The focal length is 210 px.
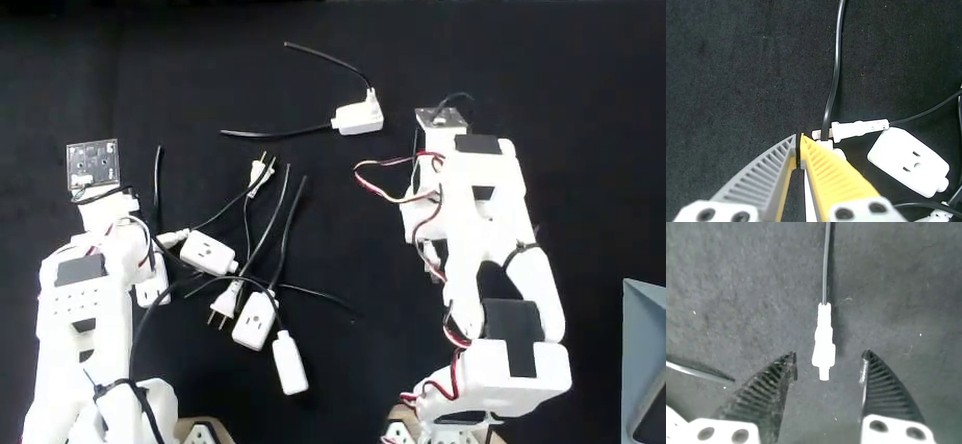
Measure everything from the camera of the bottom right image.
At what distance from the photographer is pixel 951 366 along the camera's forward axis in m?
0.16

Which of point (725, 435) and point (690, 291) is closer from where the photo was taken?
point (725, 435)

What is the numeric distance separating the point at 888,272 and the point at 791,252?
2.24 inches

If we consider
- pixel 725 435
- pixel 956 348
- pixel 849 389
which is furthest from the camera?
pixel 849 389

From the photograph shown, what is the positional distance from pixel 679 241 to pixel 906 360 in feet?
0.54

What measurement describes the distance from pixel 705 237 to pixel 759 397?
0.09 metres

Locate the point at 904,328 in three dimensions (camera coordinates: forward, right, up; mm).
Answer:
(142, 63, 1)

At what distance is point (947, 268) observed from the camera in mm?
119

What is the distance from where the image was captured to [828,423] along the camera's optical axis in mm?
199

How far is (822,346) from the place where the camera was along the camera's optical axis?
0.446 ft

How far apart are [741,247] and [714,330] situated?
6.3cm

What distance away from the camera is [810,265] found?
0.12m

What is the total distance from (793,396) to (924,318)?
0.12 metres

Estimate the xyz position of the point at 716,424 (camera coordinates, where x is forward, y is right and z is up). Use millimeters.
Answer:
(75, -34, -34)

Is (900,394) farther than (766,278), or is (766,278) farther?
(766,278)

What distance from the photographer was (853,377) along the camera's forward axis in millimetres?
167

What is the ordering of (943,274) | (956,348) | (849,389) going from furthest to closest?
1. (849,389)
2. (956,348)
3. (943,274)

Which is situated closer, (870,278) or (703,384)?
(870,278)

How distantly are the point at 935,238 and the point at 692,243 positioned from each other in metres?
0.13

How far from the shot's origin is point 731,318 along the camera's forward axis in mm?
143

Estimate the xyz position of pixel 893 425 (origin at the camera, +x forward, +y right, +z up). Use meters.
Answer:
(0.074, 0.029, -0.034)

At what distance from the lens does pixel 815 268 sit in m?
0.12

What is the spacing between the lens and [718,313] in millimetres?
142
